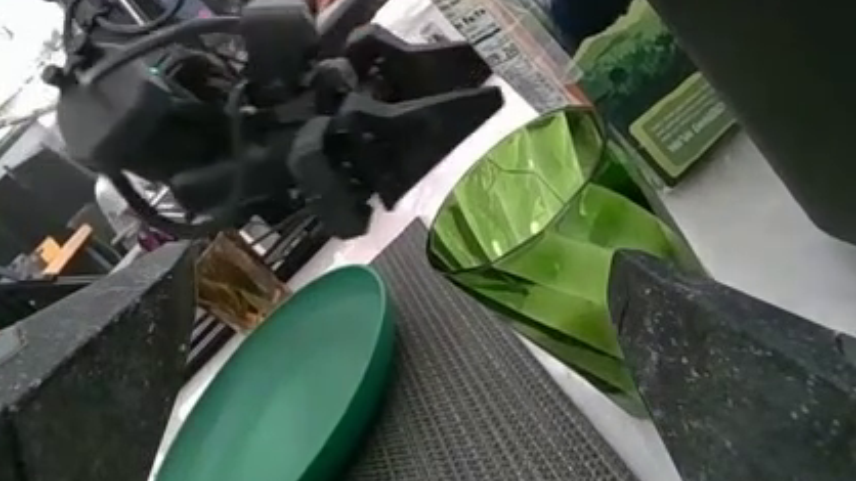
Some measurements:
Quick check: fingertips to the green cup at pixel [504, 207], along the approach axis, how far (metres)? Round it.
The approach depth from the fingertips to the green cup at pixel [504, 207] is about 0.19 m.
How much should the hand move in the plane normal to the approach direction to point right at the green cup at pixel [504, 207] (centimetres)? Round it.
The sideways and vertical offset from the gripper's axis to the green cup at pixel [504, 207] is 7 cm to the right and 8 cm down.
